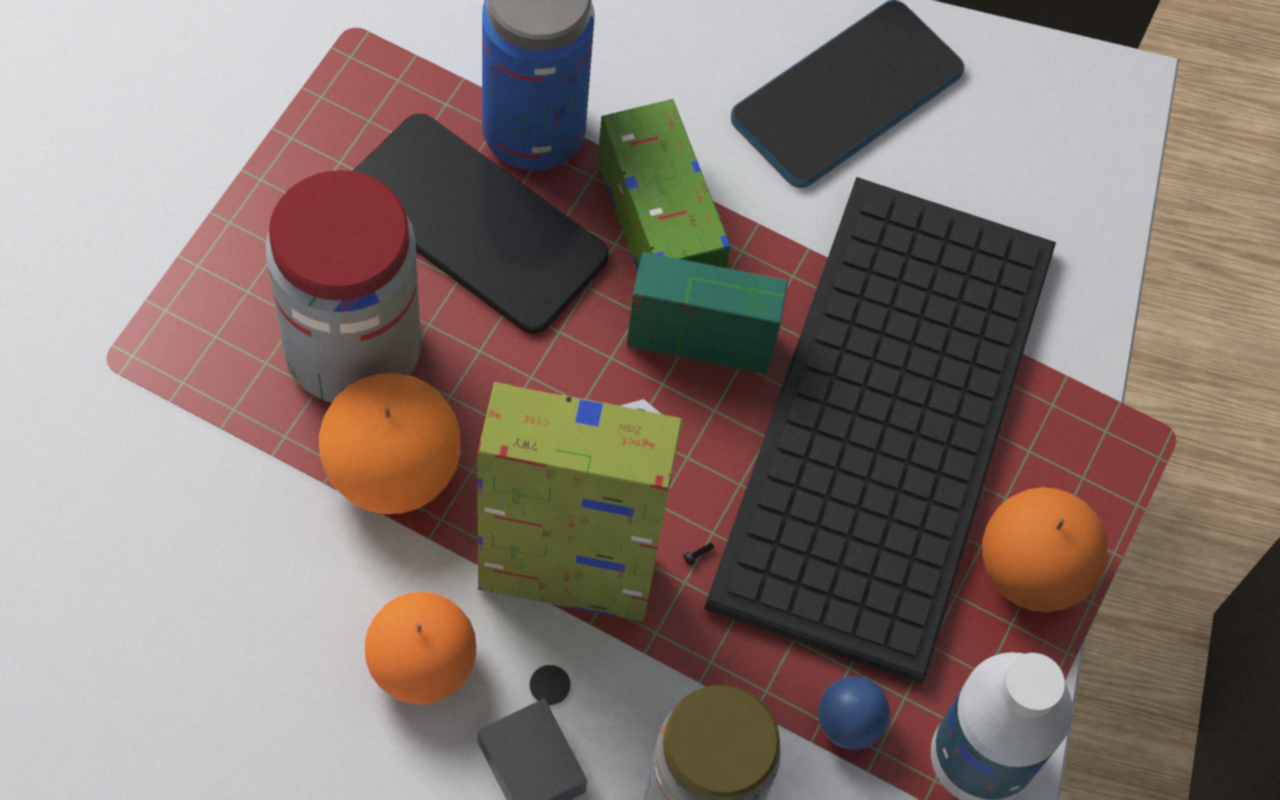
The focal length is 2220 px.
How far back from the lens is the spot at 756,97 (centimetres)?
~141 centimeters.
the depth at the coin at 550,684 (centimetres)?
~124 centimeters.
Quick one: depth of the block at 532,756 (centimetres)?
~120 centimeters.
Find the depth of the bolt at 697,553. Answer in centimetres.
~127 centimeters.
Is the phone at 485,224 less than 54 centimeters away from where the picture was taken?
No.
